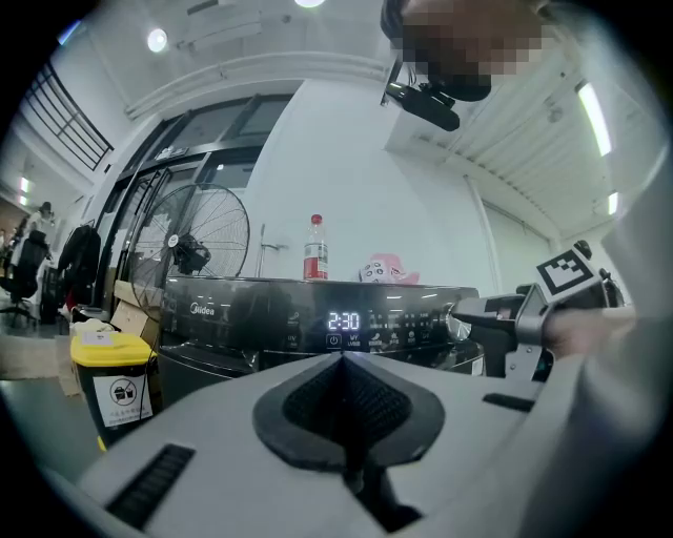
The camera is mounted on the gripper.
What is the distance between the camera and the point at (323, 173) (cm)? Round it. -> 117
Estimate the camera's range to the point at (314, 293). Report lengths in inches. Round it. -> 8
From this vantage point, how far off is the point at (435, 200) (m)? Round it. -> 1.29
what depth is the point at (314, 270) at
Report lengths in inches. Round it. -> 15
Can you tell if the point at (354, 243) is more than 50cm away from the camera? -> Yes.
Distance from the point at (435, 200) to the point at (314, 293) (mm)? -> 1601
